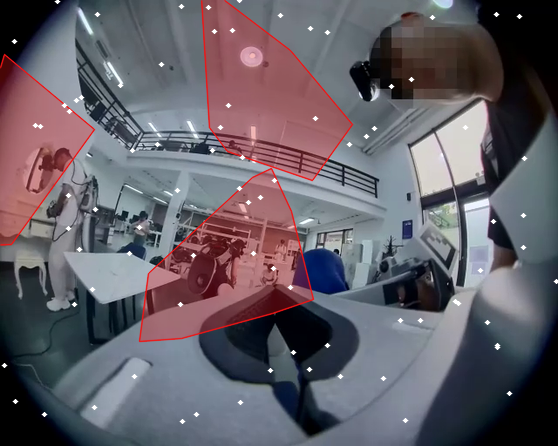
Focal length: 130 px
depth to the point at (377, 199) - 322 cm
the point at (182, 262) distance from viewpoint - 254 cm
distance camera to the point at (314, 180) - 300 cm
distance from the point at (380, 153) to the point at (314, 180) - 315 cm
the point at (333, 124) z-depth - 379 cm
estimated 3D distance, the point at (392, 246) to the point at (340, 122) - 440 cm
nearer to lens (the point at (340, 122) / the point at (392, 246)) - the point at (392, 246)
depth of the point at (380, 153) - 359 cm
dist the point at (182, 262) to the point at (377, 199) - 531 cm
